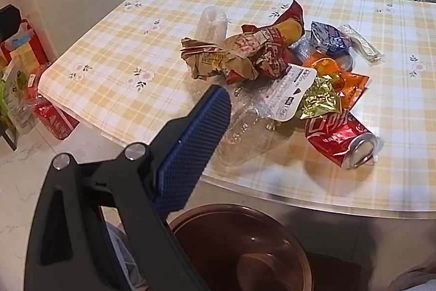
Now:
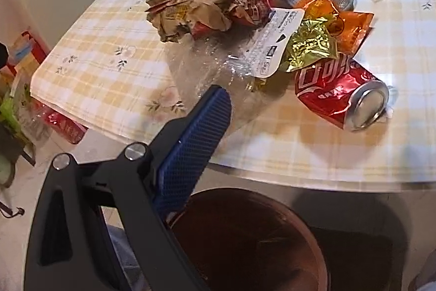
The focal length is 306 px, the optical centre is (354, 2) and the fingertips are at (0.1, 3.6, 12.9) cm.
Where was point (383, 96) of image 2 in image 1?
[372, 145]
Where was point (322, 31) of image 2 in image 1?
[328, 89]
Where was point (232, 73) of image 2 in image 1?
[256, 115]
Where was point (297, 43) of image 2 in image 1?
[309, 97]
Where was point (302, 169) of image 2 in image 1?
[305, 194]
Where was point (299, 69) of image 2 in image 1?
[310, 117]
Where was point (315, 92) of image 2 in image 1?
[321, 136]
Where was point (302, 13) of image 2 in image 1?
[315, 72]
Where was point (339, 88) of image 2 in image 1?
[338, 135]
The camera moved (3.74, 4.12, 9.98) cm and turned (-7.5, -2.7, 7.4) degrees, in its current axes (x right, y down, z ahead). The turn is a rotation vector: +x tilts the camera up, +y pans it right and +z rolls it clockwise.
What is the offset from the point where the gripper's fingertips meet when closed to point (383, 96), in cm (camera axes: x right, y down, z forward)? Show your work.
Match in image 1: (372, 145)
Lens distortion: too large to triangulate
Estimated depth ≈ 32.6 cm
Right of the camera ≈ 3.1 cm
Down from the camera ≈ 10.3 cm
Offset = (right, down, depth) - fingertips = (3.1, 10.3, 32.6) - (0.1, 3.6, 12.9) = (3.0, 6.7, 19.7) cm
Between the fingers? no
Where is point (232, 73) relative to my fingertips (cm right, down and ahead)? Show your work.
Match in image 1: (256, 115)
Lens distortion: noticeable, but triangulation still works here
Without the rotation = (256, 115) rotated by (7.5, 2.7, -7.4) degrees = (287, 80)
Parallax in x = 287 - 232 = 55 px
Pixels from centre = 287 - 354 = -67 px
Depth = (focal length · move right - pixels from centre · move ahead) / parallax = (306 · 3.74 - (-67) · 9.98) / 55 = (1144.44 - (-668.66)) / 55 = 1813.1 / 55 = 33.0 cm
Right of the camera ≈ -14.2 cm
Down from the camera ≈ 8.2 cm
Offset = (right, down, depth) - fingertips = (-14.2, 8.2, 33.0) - (0.1, 3.6, 12.9) = (-14.3, 4.6, 20.1) cm
Between the fingers? no
